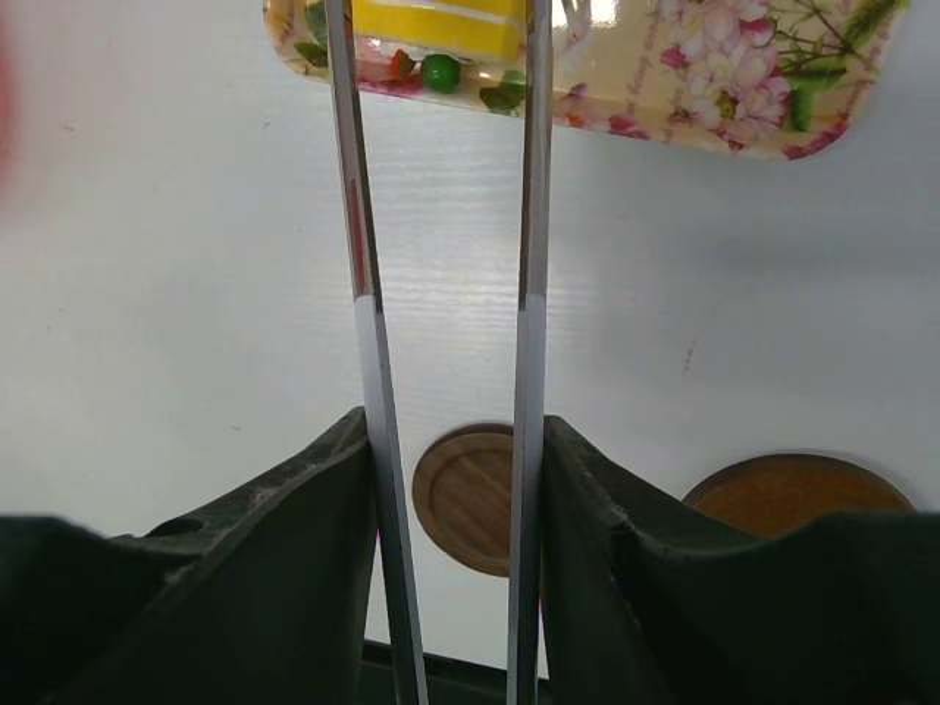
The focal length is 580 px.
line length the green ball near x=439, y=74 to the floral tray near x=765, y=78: 0.11 m
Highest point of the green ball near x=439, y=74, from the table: 0.02 m
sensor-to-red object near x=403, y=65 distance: 0.21 m
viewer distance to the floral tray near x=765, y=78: 0.20 m
